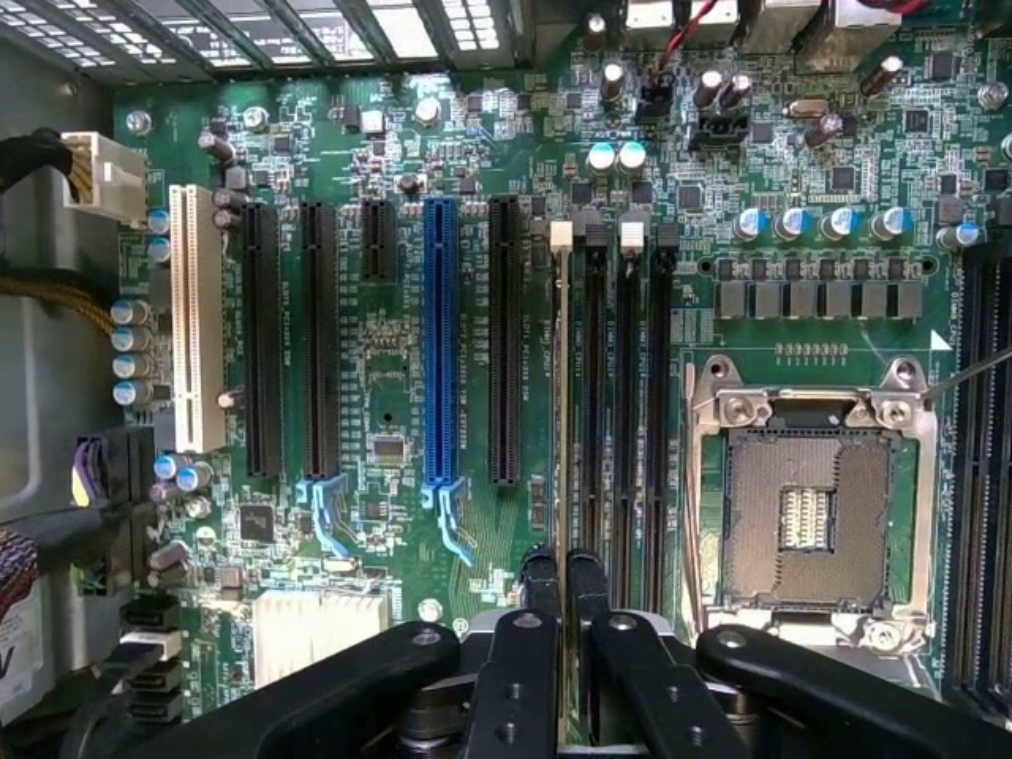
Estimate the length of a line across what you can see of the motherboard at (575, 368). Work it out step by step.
Real span ≈ 27.0 cm
Opposite edges: (122, 383), (958, 357)
Span in the image = √((958 − 122)² + (383 − 357)²) = 836 px
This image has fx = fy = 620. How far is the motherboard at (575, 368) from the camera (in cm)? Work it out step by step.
Depth = focal length × real span / span in the image = 620 × 27.0 / 836 = 20.0 cm
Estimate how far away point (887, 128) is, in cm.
18.8
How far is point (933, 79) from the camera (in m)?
0.186
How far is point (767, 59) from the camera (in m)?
0.190
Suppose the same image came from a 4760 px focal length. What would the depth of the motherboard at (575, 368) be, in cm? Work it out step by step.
Depth = focal length × real span / span in the image = 4760 × 27.0 / 836 = 153.7 cm
